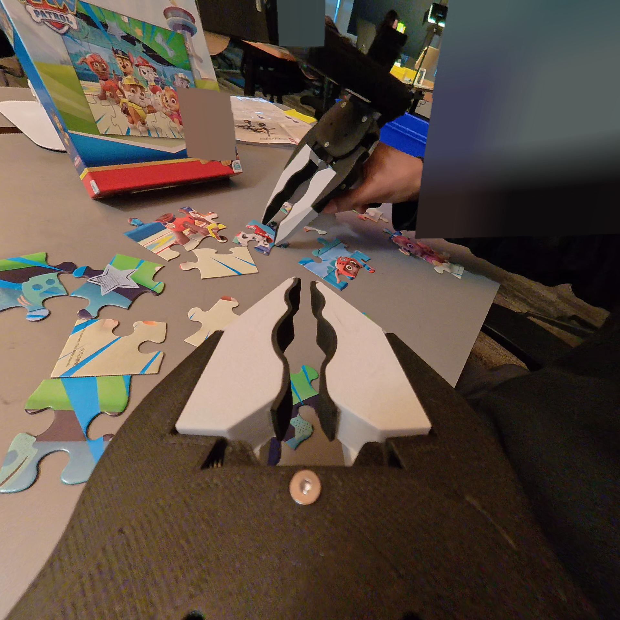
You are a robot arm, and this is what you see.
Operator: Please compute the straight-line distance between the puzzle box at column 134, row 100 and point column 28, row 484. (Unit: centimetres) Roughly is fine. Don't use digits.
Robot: Thirty-four centimetres.
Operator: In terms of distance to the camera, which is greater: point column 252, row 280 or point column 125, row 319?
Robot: Point column 252, row 280.
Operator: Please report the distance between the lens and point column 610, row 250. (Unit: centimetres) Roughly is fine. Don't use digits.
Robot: Twenty-eight centimetres.
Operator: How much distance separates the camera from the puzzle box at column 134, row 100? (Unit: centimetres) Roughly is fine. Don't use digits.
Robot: Twenty-seven centimetres.
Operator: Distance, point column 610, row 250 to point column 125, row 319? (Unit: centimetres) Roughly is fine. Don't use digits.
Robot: Forty-eight centimetres.
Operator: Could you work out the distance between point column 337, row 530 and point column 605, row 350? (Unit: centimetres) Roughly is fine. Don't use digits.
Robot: Twenty-eight centimetres.
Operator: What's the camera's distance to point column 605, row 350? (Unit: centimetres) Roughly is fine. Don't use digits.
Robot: Twenty-one centimetres.
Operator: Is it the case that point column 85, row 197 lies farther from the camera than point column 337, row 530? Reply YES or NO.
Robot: YES.
